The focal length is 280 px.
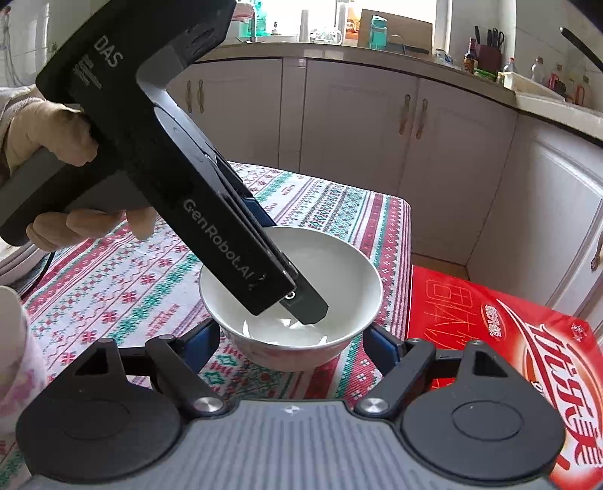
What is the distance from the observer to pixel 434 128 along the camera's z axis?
789 millimetres

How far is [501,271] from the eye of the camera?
721mm

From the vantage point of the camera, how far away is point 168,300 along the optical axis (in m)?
0.234

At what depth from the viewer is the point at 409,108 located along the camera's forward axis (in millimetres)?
781

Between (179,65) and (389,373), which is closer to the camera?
(389,373)

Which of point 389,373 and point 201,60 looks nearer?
point 389,373

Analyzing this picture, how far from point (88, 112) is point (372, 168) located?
0.993m

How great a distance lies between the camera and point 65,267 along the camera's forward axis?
0.253m

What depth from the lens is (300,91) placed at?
2.832 feet

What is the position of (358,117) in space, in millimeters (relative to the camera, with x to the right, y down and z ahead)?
(229, -486, 860)

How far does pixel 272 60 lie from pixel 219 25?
0.924 metres

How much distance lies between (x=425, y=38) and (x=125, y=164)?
4.817ft

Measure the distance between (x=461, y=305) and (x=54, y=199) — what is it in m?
0.355

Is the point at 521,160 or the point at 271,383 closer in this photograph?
the point at 271,383

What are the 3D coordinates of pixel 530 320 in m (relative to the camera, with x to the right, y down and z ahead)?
(0.285, 0.074, 0.239)

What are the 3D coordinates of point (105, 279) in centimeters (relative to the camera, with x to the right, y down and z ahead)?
(-19.6, 2.2, 24.7)

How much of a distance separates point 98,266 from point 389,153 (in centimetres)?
93.0

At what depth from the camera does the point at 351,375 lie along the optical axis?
0.188 metres

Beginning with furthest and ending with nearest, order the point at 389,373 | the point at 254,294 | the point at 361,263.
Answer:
the point at 361,263 → the point at 254,294 → the point at 389,373

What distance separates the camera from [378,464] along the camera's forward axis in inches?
1.46

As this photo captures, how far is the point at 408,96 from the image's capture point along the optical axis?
0.757 m

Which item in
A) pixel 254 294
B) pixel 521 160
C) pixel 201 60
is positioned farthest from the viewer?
pixel 201 60

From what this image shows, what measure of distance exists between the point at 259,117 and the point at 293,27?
729 millimetres
